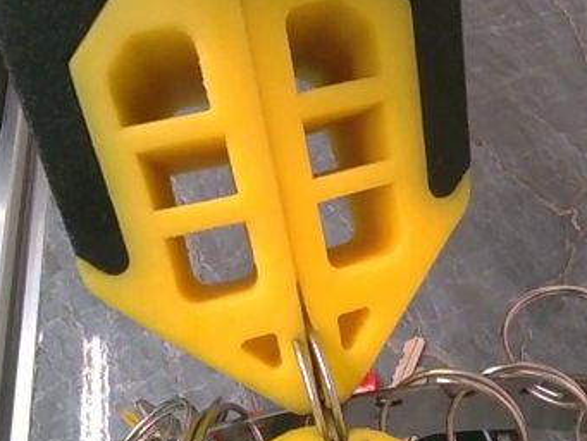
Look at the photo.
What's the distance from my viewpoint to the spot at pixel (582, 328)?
around 0.271 m

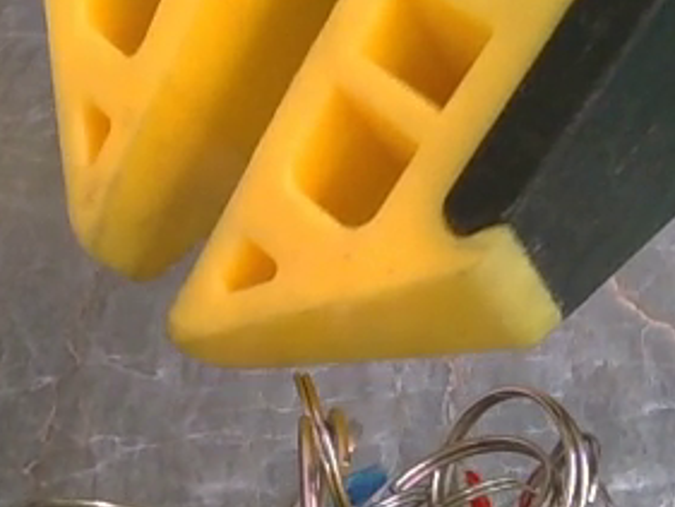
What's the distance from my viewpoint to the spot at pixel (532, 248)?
around 0.082 m

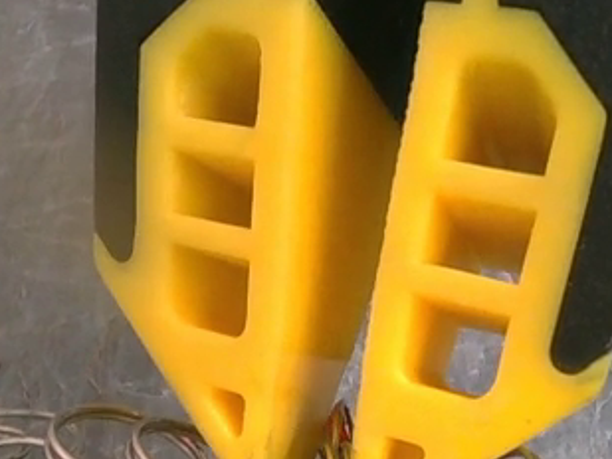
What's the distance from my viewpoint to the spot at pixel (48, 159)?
around 0.349 m

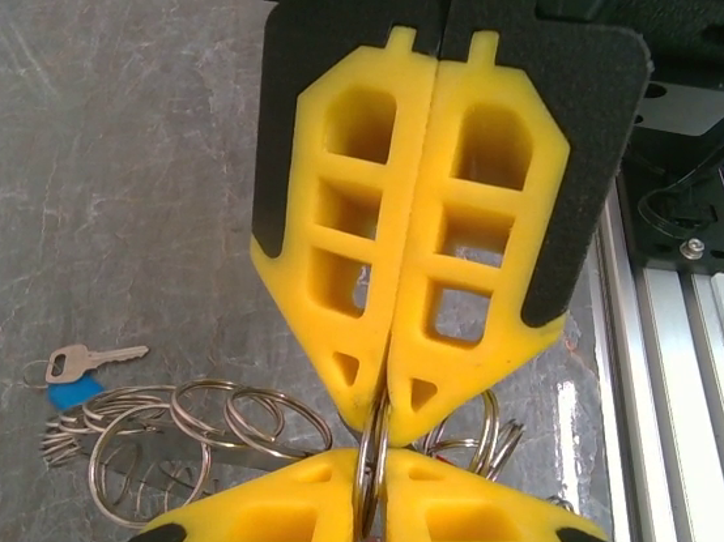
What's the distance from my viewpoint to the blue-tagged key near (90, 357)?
around 0.286 m

